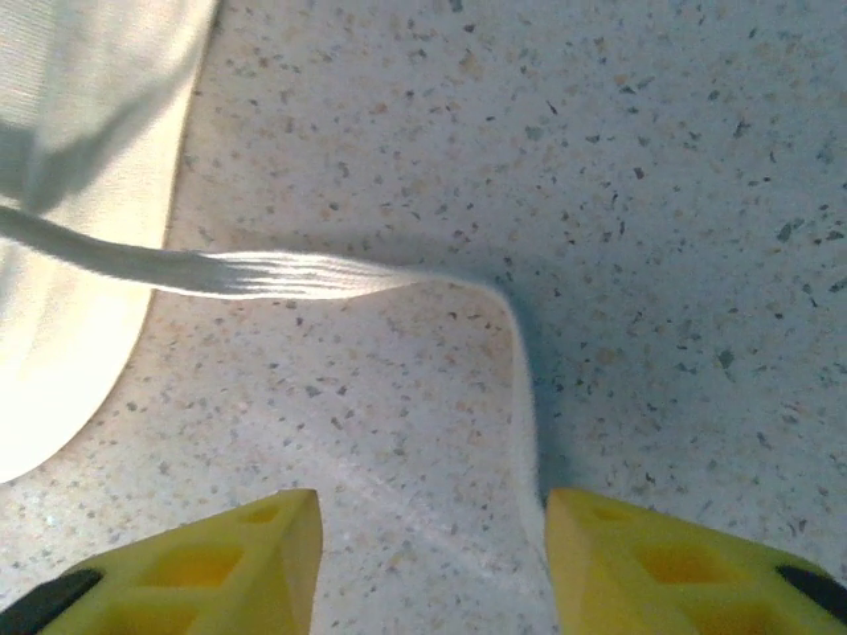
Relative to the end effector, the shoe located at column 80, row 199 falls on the left.
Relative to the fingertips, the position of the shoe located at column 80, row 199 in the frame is higher.
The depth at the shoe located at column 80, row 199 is 14 cm.
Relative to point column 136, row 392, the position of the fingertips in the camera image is lower.
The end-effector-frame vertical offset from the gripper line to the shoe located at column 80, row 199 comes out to 4 cm up.
